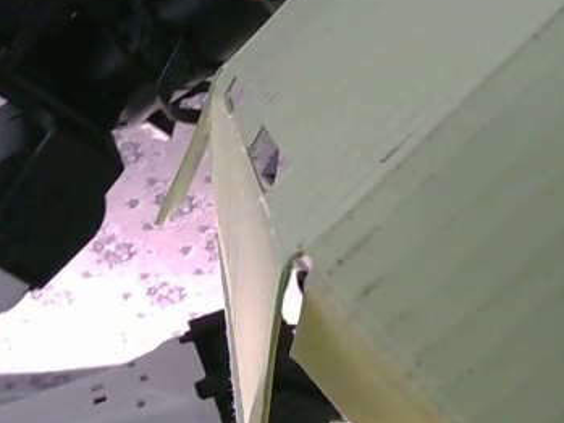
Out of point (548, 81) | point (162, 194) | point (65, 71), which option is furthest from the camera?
point (162, 194)

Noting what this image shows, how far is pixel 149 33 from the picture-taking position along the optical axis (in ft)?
0.793

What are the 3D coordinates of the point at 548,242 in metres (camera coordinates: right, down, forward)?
(0.027, 0.003, 0.066)

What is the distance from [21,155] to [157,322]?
1.667 ft

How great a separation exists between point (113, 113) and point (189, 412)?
19.1 centimetres

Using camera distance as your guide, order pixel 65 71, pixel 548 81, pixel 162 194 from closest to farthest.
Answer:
pixel 548 81, pixel 65 71, pixel 162 194

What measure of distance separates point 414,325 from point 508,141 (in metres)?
0.021

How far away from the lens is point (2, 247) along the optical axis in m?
0.272

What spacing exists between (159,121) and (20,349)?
1.612 feet

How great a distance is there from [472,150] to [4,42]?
9.03 inches

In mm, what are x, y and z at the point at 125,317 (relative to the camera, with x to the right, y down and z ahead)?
(-183, 123, 722)

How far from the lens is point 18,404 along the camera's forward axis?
1.233ft

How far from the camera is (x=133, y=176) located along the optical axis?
2.178ft

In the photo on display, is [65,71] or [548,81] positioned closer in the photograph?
[548,81]

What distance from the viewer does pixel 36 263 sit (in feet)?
0.922

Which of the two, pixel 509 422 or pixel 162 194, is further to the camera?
pixel 162 194

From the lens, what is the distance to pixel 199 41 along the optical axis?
0.239 meters

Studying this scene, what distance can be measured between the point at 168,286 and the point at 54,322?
13.4cm

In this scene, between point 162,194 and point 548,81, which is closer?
point 548,81

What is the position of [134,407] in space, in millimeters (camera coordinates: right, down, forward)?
(-87, 117, 366)

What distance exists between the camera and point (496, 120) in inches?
2.55

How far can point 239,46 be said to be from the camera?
0.239 meters

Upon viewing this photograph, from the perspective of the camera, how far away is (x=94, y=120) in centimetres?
27.2
